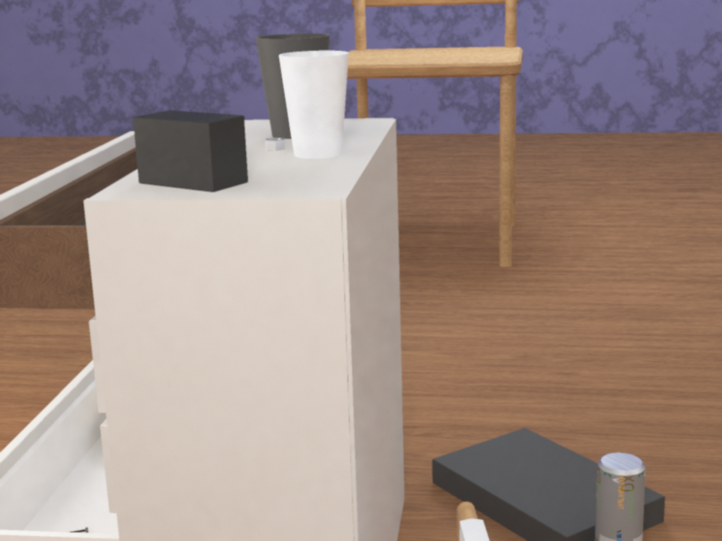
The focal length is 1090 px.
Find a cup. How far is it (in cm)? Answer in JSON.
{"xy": [315, 101], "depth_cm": 104.3}
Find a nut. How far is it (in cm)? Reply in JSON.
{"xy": [274, 143], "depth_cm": 111.3}
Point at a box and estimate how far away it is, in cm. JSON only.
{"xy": [532, 487], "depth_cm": 138.6}
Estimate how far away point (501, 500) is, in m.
1.36
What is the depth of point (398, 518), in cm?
136.6
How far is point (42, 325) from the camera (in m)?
2.18
